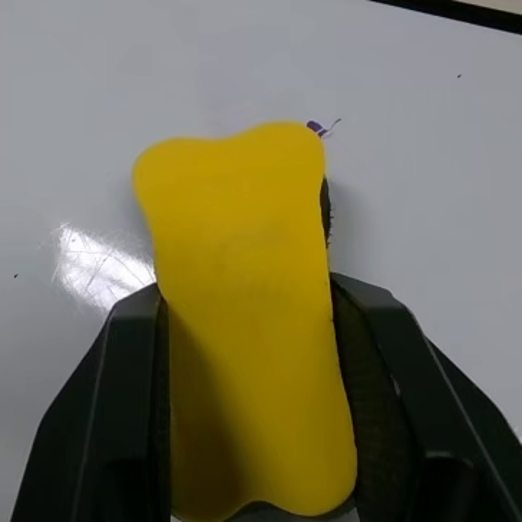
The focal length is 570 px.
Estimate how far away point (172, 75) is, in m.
0.143
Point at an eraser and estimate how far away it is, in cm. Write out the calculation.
Position in the image: (244, 324)
Edge pixels: (225, 137), (264, 501)
Apparent size = √((264 − 225)² + (501 − 137)²) = 366 px
Actual size ≈ 6.2 cm
Depth = focal length × actual size ÷ apparent size = 570 × 6.2 ÷ 366 = 9.7 cm
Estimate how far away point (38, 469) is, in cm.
6.3
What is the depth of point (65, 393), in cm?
7.0
